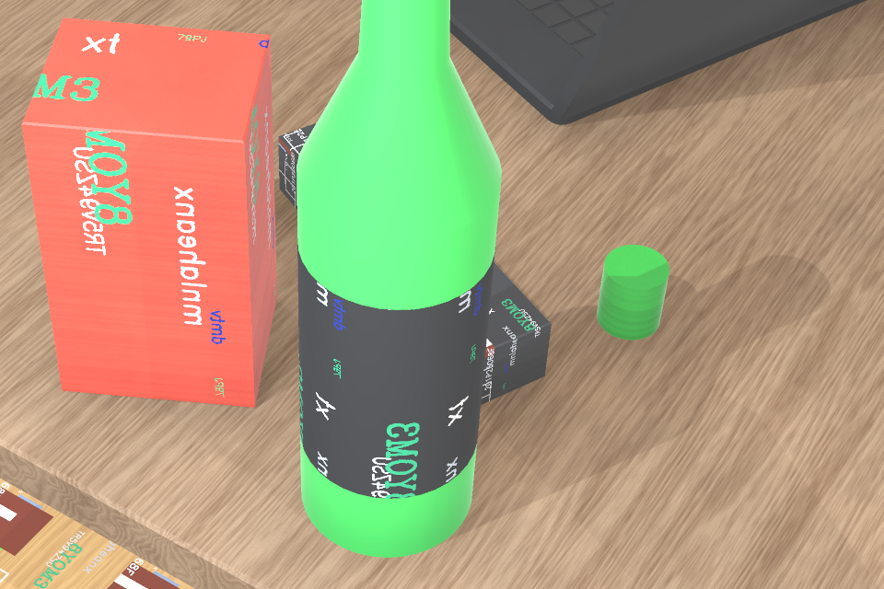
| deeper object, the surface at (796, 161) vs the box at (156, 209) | surface at (796, 161) |
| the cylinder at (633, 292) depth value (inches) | 33.1 |
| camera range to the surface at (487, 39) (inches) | 39.8 |
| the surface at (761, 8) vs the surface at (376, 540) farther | surface at (761, 8) |
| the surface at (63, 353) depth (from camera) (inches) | 31.6 |
